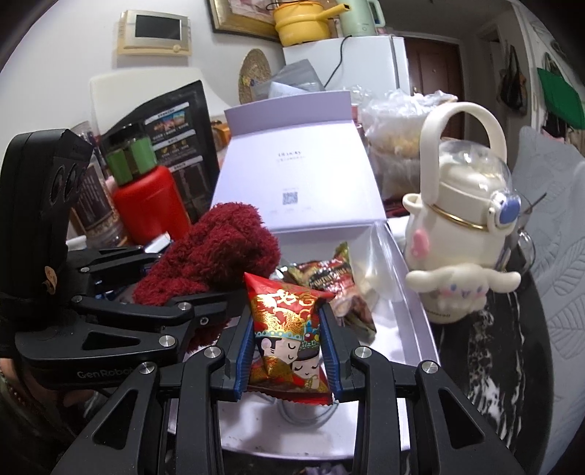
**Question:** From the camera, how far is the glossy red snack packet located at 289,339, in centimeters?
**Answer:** 9.4 centimeters

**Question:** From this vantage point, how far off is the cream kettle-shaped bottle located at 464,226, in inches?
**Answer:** 4.7 inches

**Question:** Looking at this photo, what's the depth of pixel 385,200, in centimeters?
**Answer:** 37.3 centimeters

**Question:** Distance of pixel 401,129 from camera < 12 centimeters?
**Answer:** nope

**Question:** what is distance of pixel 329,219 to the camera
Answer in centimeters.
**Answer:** 24.9 centimeters

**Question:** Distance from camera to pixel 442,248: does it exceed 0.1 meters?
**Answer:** yep

